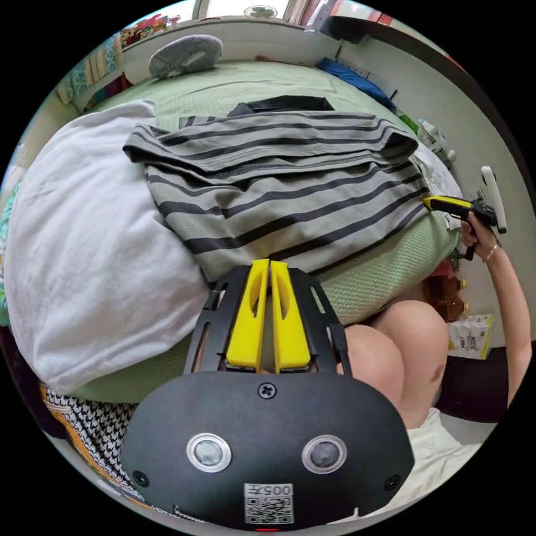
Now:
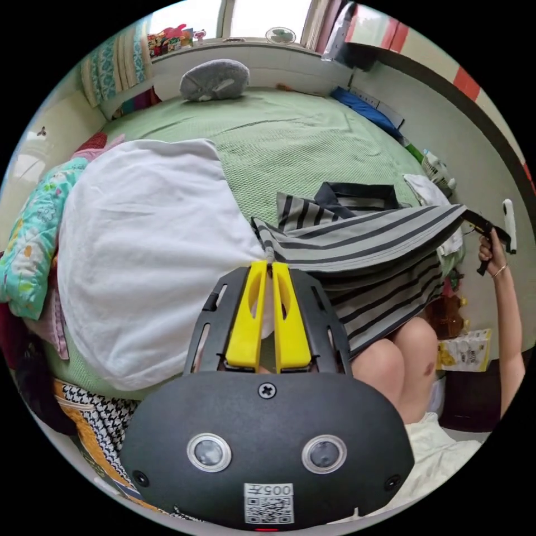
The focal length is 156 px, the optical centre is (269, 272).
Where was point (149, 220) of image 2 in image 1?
[54, 195]
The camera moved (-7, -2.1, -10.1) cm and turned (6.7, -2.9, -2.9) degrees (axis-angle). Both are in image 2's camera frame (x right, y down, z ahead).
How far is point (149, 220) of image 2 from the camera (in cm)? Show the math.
In image 1: (54, 195)
Lens distortion: too large to triangulate
Depth ≈ 16.7 cm
